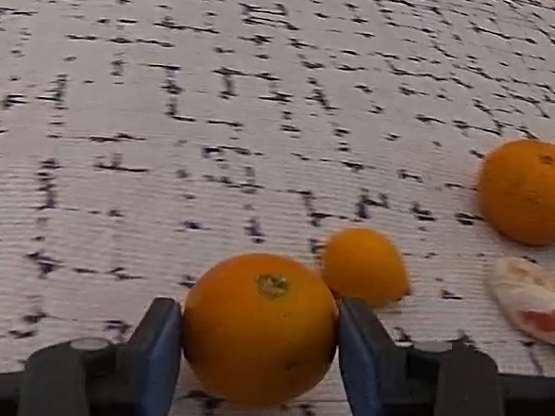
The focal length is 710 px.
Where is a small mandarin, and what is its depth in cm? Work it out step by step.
Position in the image: (364, 267)
Edge pixels: (320, 254), (409, 278)
Size in the image = √((409 − 320)² + (278 − 254)²) = 92 px
Physical size ≈ 2.9 cm
Distance from the camera = focal length × physical size / size in the image = 710 × 2.9 / 92 = 22.4 cm
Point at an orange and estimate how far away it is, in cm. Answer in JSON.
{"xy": [260, 328], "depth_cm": 14.5}
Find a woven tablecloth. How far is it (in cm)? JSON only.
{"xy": [100, 105], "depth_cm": 26.3}
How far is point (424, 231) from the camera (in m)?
0.254
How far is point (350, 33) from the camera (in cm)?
37.7
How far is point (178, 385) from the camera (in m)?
0.174
